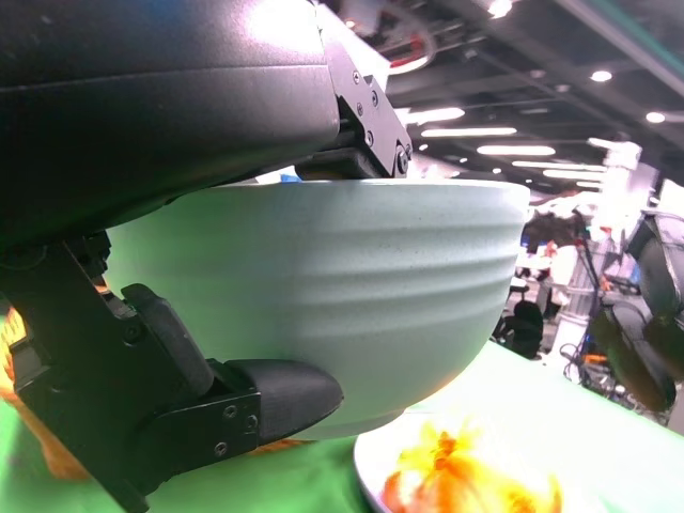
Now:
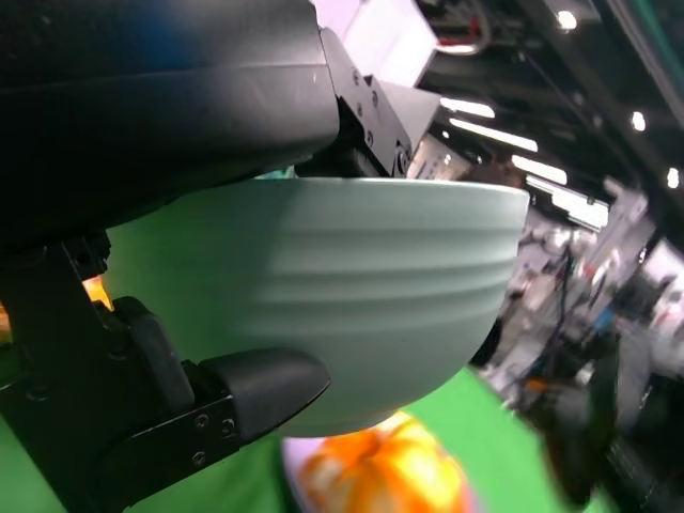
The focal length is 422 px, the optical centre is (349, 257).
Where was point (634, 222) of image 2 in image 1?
[633, 172]
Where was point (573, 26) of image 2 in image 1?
[507, 10]
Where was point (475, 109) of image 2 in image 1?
[443, 115]
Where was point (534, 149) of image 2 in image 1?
[512, 132]
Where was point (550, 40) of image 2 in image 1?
[491, 30]
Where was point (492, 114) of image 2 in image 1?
[461, 114]
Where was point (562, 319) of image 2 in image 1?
[597, 284]
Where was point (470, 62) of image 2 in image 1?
[425, 74]
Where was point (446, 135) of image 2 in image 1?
[424, 147]
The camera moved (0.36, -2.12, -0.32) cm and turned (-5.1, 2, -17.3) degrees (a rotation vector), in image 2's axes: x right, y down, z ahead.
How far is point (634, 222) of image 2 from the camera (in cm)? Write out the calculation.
Same point in image 1: (633, 172)
Lens distortion: small
Corrected for the turn = (633, 172) rotated by (5.1, -2, 17.3) degrees = (633, 221)
Shift in x = 633 − 634 = -1 px, too small to triangulate
Depth by eye ≈ 243.5 cm
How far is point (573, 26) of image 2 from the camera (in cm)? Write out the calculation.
Same point in image 1: (507, 10)
Lens distortion: small
Corrected for the turn = (507, 10) rotated by (5.1, -2, 17.3) degrees = (572, 21)
Shift in y = 21 − 26 = -5 px, too small to triangulate
Depth by eye ≈ 352.2 cm
